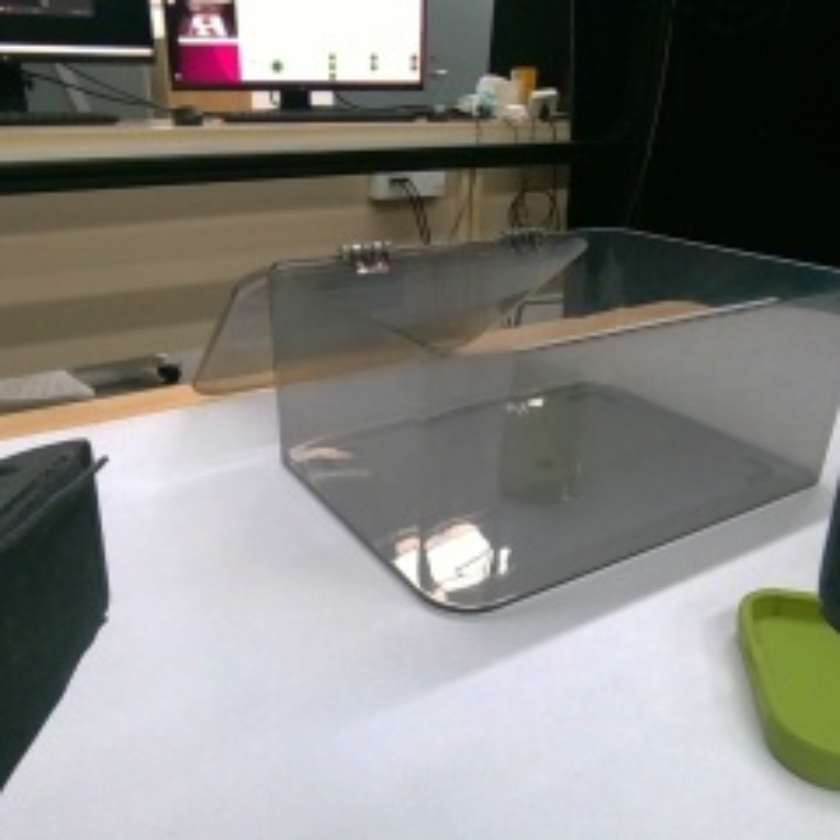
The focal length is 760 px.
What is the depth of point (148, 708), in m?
0.227
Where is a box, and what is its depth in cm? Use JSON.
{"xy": [558, 393], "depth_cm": 24.8}
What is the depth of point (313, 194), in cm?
151.7
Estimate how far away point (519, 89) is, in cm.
190.3
